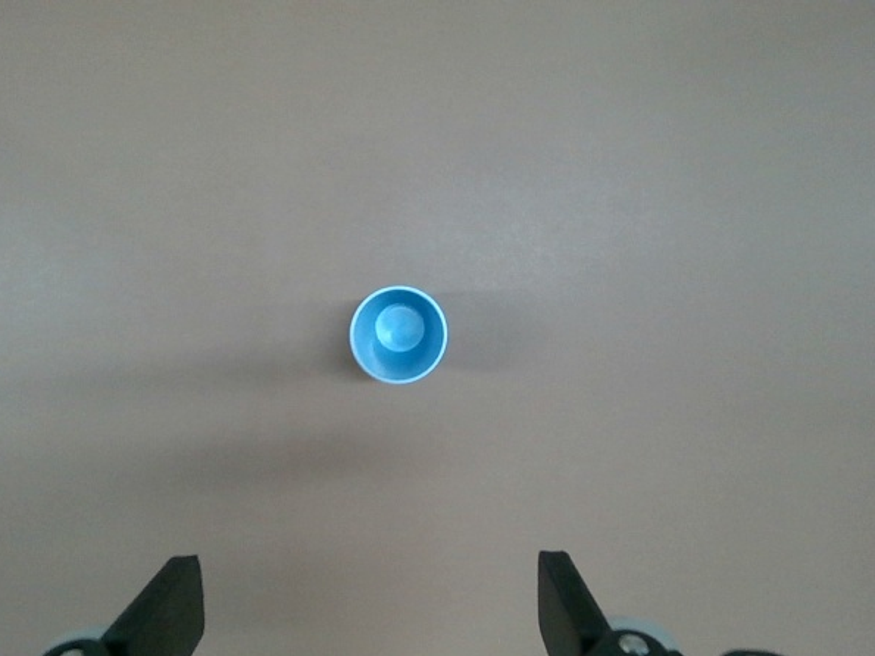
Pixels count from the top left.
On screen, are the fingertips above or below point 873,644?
Above
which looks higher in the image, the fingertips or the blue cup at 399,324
The blue cup at 399,324
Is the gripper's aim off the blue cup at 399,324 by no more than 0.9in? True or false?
False
